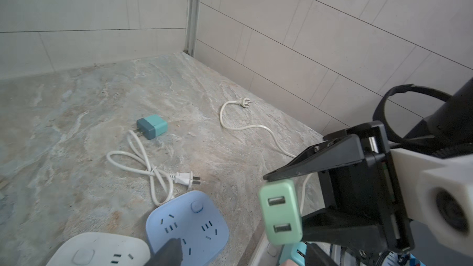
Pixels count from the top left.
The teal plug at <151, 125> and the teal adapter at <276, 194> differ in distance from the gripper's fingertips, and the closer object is the teal adapter.
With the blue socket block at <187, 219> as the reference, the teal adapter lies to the right in the picture.
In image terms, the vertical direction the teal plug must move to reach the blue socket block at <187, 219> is down.
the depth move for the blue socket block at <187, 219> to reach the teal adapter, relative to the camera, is closer
